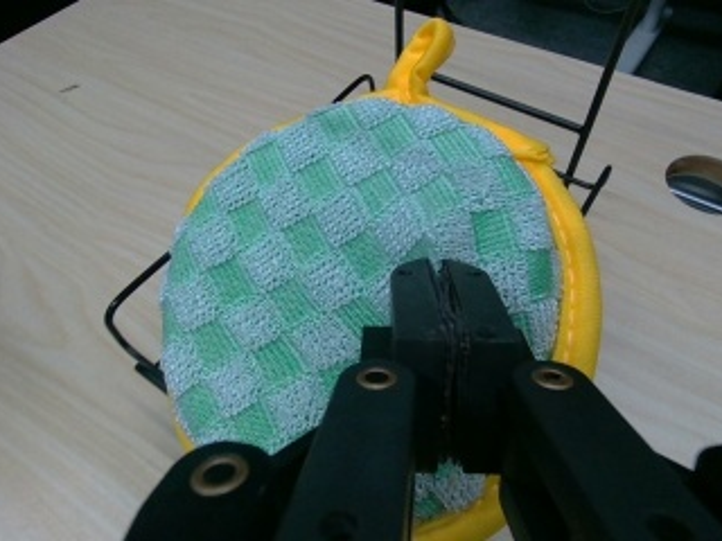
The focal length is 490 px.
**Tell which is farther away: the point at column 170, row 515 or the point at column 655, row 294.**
the point at column 655, row 294

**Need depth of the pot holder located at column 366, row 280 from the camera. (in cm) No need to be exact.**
Its depth is about 12 centimetres.

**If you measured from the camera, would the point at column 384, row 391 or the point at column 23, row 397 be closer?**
The nearer one is the point at column 384, row 391.

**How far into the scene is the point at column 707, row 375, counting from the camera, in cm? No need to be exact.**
It's 22 centimetres away.

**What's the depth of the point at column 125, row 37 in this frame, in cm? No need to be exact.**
It's 44 centimetres away.

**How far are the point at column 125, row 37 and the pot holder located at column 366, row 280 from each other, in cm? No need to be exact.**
My estimate is 43 centimetres.

